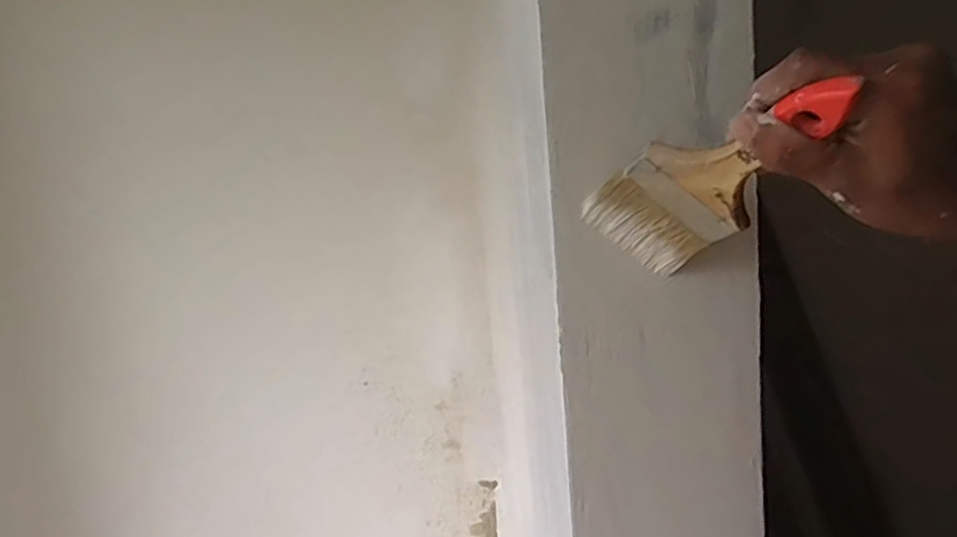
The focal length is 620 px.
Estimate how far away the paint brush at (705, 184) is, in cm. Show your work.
Edges: (606, 238), (864, 78)
Physical span across the line of sight ≈ 17.0 cm
Span in pixels = √((864 − 606)² + (238 − 78)²) = 304 px
Distance = focal length × physical span / span in pixels = 620 × 17.0 / 304 = 34.7 cm
